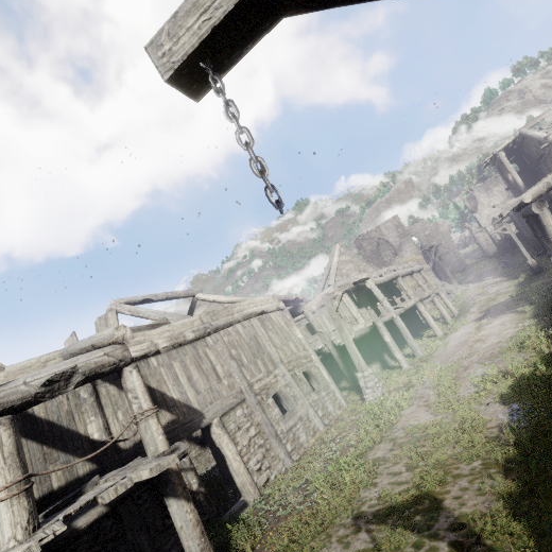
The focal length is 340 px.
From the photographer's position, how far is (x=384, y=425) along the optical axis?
9945 mm

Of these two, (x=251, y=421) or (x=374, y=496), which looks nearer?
(x=374, y=496)

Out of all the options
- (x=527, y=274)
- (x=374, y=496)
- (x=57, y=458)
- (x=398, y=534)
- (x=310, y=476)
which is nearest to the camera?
(x=398, y=534)

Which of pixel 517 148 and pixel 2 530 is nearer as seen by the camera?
pixel 2 530

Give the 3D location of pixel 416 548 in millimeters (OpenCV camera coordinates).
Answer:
(1991, 3864, 5069)

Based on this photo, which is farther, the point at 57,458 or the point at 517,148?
the point at 517,148

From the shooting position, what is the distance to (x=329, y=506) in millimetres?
7416

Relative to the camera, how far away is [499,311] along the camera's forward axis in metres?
20.1

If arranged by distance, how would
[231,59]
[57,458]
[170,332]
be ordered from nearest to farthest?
[231,59] < [57,458] < [170,332]

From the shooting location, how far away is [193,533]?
621 centimetres

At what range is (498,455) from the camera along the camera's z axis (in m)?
6.15

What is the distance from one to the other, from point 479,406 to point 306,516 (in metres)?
4.88

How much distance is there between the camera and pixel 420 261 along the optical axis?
38.5m

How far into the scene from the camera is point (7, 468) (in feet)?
16.2

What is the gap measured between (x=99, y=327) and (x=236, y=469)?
5747 millimetres

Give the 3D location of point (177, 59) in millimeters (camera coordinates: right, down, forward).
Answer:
(-363, -795, 1205)

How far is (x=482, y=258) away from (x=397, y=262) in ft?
88.0

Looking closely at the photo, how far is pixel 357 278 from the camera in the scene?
837 inches

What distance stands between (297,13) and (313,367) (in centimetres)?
1512

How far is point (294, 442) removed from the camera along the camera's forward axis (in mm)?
12132

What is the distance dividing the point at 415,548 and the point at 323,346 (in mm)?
17085

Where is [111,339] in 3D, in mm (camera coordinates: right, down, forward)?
(-3455, 1321, 7151)

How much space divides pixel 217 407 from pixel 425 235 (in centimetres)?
5817
